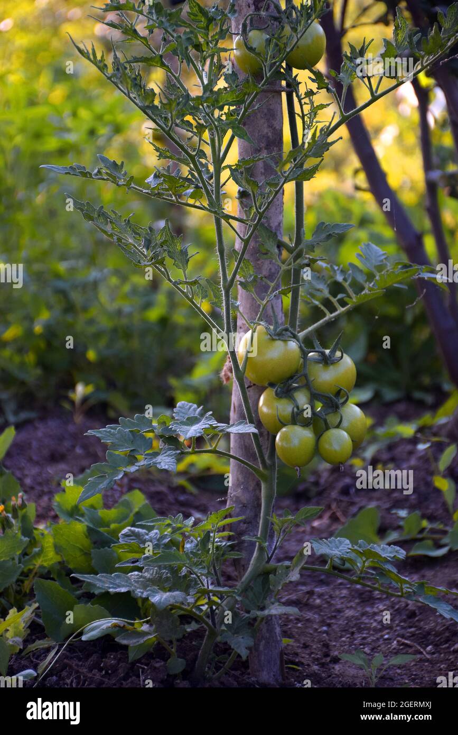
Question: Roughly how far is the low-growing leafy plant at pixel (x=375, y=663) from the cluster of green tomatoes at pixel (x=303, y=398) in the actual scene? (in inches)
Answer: 11.5 inches

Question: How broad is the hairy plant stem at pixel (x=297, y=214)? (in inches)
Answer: 0.4 inches

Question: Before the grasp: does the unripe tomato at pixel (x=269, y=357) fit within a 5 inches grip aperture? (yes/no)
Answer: Yes

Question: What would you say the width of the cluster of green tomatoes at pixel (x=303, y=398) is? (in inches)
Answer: 4.3 inches

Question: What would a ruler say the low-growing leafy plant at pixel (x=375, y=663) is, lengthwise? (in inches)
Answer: 3.2 inches

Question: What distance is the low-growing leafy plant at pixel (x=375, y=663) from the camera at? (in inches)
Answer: 47.6 inches

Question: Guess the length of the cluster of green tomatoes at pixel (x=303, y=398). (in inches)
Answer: 6.4 inches

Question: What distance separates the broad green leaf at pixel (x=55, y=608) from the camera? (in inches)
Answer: 49.7 inches

